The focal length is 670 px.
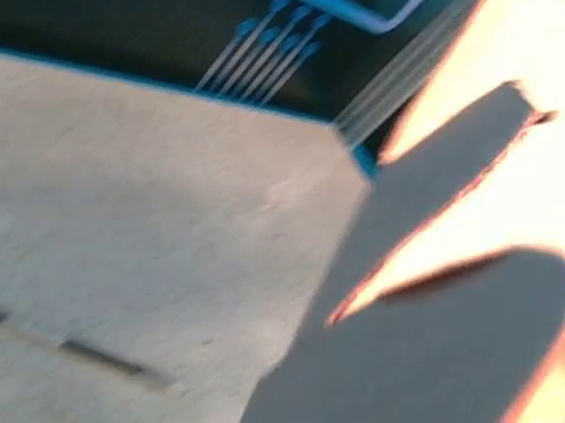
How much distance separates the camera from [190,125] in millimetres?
681

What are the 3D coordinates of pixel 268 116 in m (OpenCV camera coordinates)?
(-0.016, -0.114, 0.809)

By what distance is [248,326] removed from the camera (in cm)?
54.3

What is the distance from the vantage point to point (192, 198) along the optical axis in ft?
1.982

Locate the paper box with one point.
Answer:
[425, 369]

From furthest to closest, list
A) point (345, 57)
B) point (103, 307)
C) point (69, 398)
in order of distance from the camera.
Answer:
1. point (345, 57)
2. point (103, 307)
3. point (69, 398)

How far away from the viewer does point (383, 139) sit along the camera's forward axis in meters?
0.940

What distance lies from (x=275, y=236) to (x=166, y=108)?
170 mm

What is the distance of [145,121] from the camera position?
0.632m

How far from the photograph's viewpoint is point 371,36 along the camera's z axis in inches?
32.69

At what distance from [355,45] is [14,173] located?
0.482m

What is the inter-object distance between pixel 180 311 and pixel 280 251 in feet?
0.536

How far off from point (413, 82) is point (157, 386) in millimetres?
591

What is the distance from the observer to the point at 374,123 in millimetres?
930

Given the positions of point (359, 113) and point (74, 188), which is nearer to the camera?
point (74, 188)

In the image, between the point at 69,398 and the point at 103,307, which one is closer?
the point at 69,398

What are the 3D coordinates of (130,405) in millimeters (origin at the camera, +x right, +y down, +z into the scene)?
(-97, 124, 421)

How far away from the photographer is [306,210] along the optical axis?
0.727 m
